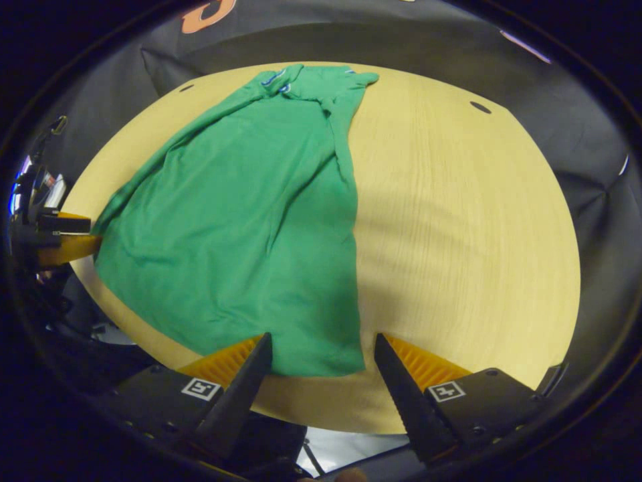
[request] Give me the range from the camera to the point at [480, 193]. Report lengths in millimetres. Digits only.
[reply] 181
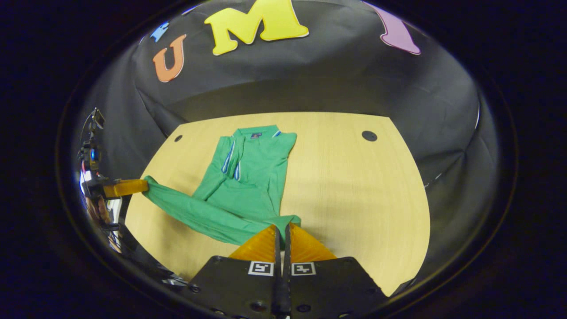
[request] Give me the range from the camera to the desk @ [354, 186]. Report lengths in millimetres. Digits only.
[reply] 303
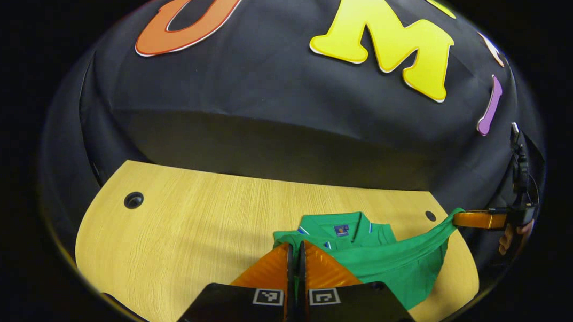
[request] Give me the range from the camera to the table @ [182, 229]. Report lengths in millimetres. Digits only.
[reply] 230
